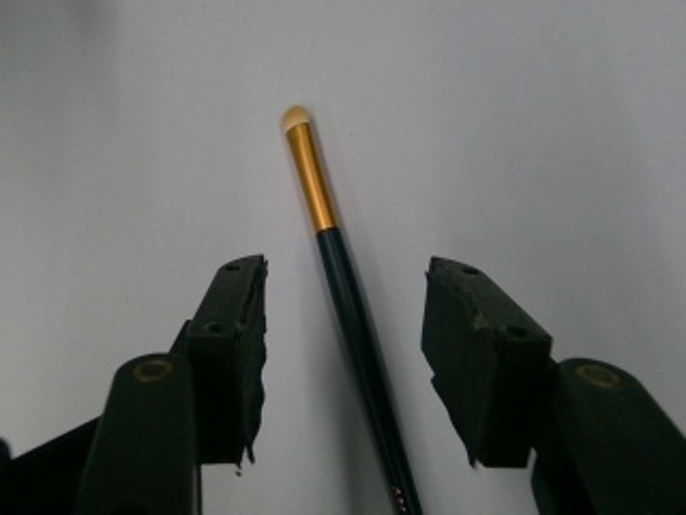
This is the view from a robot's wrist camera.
> What's the camera depth reading for the thin makeup brush at <333, 258>?
13.8 cm
> What is the depth value of the surface at <35, 325>?
13.6 cm
> Is the distance from the camera to the surface at <138, 383> greater than the distance to the surface at <597, 97>? Reply YES or NO.
NO
> Is distance camera to the surface at <438, 486> smaller than 28 cm? Reply YES or NO.
YES
